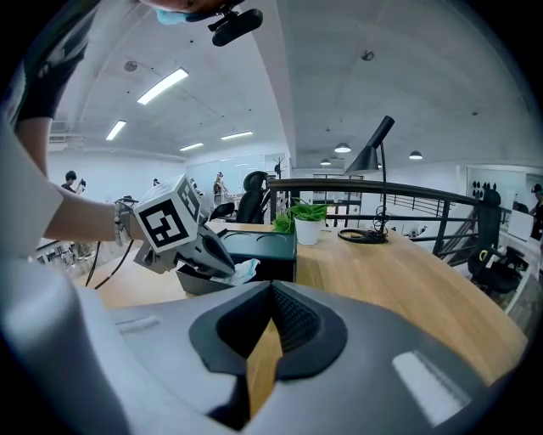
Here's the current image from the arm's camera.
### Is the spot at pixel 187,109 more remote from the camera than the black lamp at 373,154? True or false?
True

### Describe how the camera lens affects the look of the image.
wide fisheye distortion with dark corners

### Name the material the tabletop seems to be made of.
light-coloured wood

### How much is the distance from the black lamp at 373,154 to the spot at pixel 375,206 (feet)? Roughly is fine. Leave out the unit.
21

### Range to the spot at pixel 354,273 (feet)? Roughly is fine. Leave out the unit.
1

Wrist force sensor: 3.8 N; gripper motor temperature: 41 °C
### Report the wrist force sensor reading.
The wrist force sensor reads 3.8 N.

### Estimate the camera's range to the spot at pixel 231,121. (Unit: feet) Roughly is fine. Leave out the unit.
13

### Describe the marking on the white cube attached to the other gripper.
black and white square fiducial-style pattern

